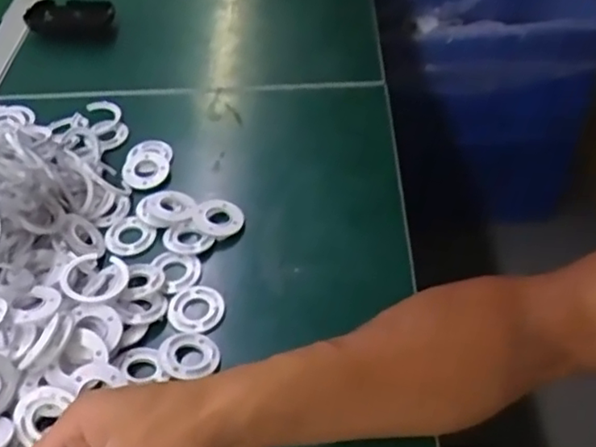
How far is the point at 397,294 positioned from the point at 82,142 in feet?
1.179

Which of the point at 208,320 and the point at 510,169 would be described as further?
the point at 510,169

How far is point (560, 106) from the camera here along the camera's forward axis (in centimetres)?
129.6

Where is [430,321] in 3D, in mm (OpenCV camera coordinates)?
(83, 61, 396)

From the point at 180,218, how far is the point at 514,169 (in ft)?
3.255

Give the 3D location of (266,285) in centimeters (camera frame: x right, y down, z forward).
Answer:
(-2.6, 5.0, 51.0)

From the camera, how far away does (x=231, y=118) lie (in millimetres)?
661

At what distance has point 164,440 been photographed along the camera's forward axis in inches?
12.91

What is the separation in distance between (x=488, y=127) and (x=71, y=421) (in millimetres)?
1144

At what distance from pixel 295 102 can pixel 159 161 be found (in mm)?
167

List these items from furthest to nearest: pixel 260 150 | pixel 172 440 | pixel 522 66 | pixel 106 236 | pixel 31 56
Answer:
pixel 522 66 → pixel 31 56 → pixel 260 150 → pixel 106 236 → pixel 172 440

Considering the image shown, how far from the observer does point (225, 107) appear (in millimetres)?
667

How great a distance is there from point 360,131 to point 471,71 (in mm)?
718

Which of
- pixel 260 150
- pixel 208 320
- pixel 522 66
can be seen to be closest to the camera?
pixel 208 320

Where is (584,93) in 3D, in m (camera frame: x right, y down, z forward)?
(0.584, -0.266, 1.295)

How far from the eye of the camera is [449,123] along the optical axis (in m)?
1.319

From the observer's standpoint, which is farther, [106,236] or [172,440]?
[106,236]

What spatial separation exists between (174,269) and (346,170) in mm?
187

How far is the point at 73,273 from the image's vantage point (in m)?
0.497

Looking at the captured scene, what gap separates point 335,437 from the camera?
1.245 feet

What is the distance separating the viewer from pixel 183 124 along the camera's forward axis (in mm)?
648

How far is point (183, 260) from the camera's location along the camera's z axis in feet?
1.750

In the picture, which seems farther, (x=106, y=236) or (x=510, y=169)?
(x=510, y=169)
